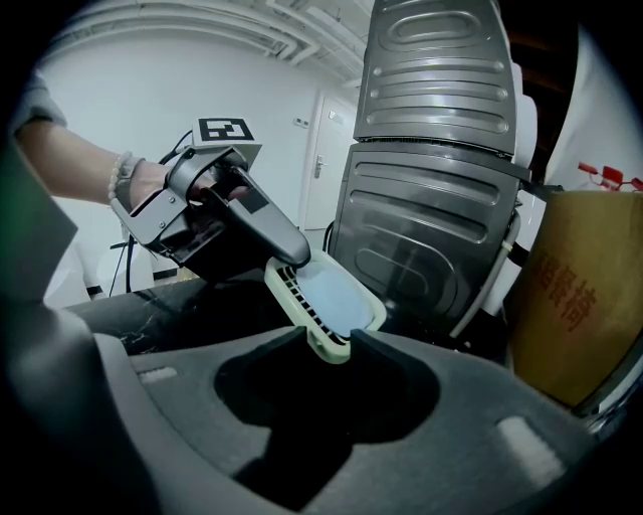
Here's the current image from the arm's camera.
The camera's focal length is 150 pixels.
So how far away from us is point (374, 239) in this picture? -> 47.8 centimeters
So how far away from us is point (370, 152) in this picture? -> 41.8 centimeters
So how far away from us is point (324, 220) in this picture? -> 257.7 centimeters
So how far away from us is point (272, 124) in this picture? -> 140.1 centimeters
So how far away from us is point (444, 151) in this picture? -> 27.0 centimeters
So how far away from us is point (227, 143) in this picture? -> 10.6 centimeters
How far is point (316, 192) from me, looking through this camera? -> 223.9 centimeters
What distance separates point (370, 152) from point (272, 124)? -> 172.2 centimeters
